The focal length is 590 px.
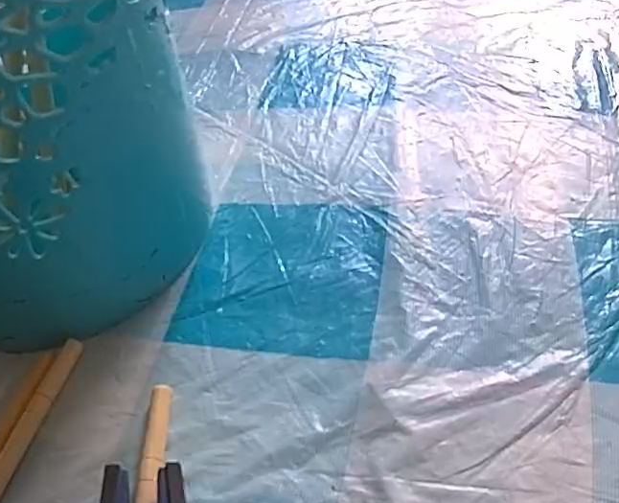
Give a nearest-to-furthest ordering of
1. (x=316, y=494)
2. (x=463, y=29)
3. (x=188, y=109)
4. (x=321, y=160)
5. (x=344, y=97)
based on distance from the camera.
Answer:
(x=316, y=494)
(x=188, y=109)
(x=321, y=160)
(x=344, y=97)
(x=463, y=29)

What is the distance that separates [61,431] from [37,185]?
0.063 metres

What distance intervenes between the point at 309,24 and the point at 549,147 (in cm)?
13.6

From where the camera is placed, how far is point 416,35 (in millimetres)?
250

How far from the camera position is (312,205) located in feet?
0.598

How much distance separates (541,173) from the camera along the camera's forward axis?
17.9 cm

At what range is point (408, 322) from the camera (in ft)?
0.477

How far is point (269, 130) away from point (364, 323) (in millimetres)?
95

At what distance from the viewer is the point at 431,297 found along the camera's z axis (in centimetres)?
15.1

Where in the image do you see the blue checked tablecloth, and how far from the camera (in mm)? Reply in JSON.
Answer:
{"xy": [482, 276], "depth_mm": 153}

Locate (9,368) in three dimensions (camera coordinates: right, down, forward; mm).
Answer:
(-85, 33, 150)

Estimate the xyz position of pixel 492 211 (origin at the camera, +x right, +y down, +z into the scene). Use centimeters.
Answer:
(5.5, -1.3, 17.0)

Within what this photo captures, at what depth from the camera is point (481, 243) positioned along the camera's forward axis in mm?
161

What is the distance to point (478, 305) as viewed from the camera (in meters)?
0.147

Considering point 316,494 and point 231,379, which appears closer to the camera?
point 316,494

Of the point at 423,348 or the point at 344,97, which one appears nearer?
the point at 423,348

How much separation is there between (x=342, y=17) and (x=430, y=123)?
9.9cm

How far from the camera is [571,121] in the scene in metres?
0.195
